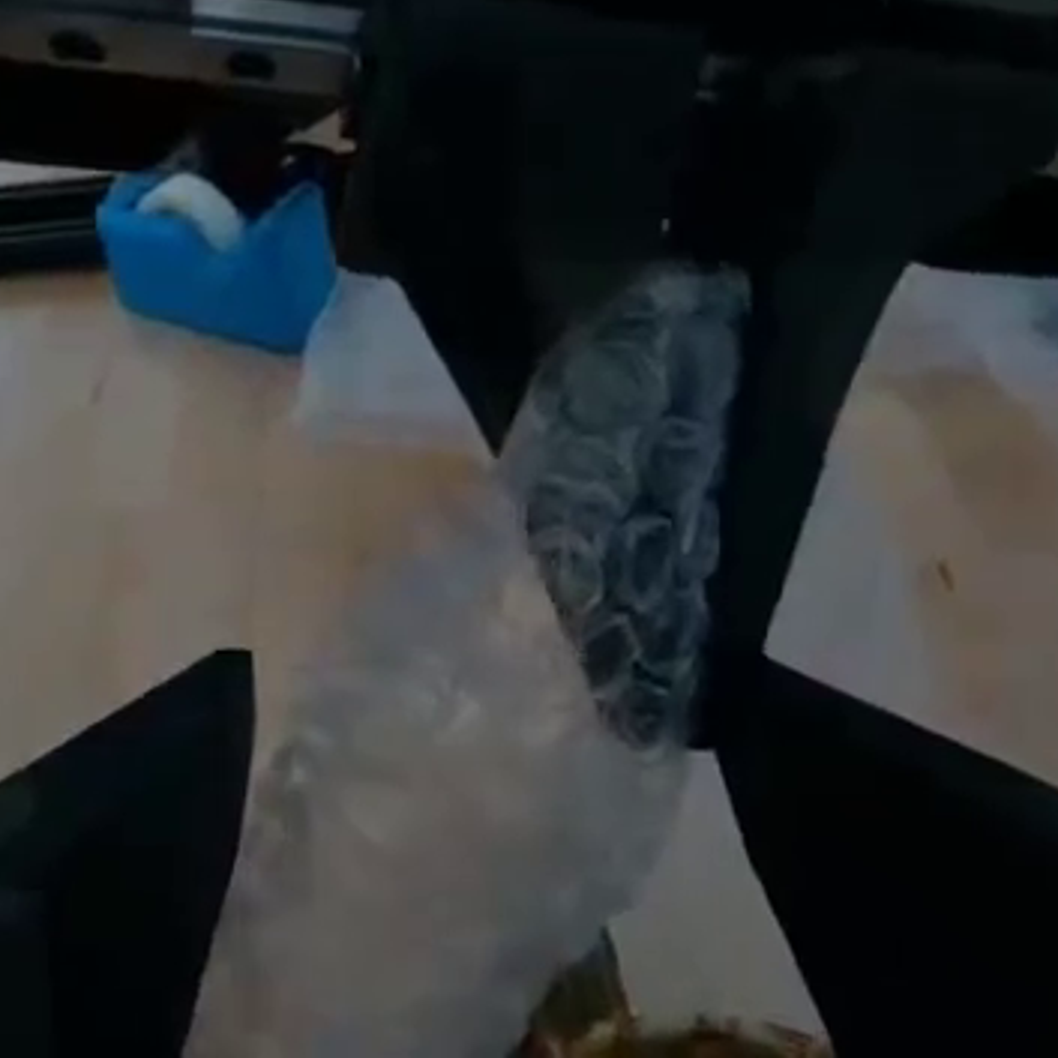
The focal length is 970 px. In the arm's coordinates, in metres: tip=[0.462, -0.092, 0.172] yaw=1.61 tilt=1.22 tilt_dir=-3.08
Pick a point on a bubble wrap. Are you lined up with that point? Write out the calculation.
Bubble wrap: at (475, 777)
Spot straight below the gripper: (481, 697)
Error right in the image ≈ -0.001 m
Error up in the image ≈ -0.011 m
Image right, in the arm's axes = (cos(yaw), sin(yaw)) = (cos(1.61), sin(1.61)) = (-0.039, 0.999)
Image up, in the arm's axes = (-sin(yaw), cos(yaw)) = (-0.999, -0.039)
Move = error right · image right + error up · image up = -0.001 · (-0.039, 0.999) + (-0.011) · (-0.999, -0.039) = (0.011, -0.001) m
New position = tip + move = (0.462, -0.092) + (0.011, -0.001) = (0.473, -0.093) m
Distance to move = √(0.011² + (-0.001)²) = 0.011 m
Lined up (within 0.02 m)? 0.011 < 0.02, so yes
